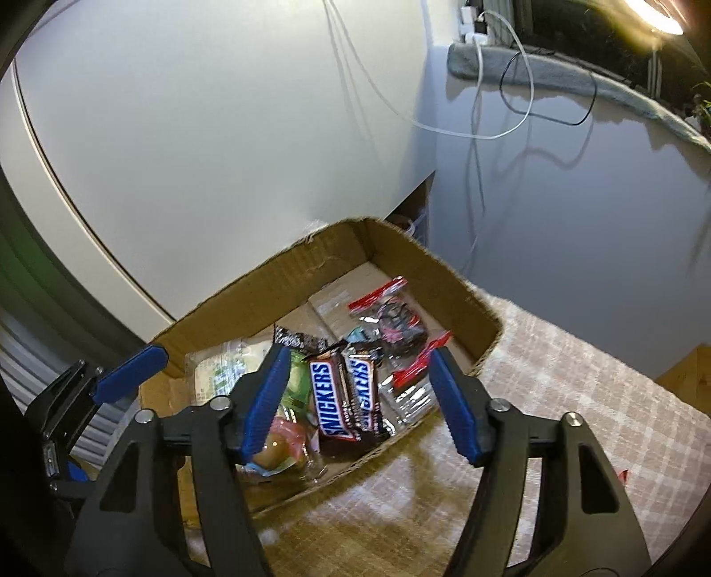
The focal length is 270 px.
The camera depth at point (x=397, y=292) is 227 millimetres.
The estimated depth of point (x=271, y=380) from the camera is 90 millimetres.
The distance of point (x=396, y=76) from point (x=459, y=429) is about 504 millimetres.
Point (x=498, y=331) has a depth from the camera of 154 millimetres.
Of the two, point (x=262, y=349) and point (x=588, y=229), the one nearest the camera is point (x=262, y=349).
In this image, the depth of point (x=396, y=76) is roughly 376 millimetres.
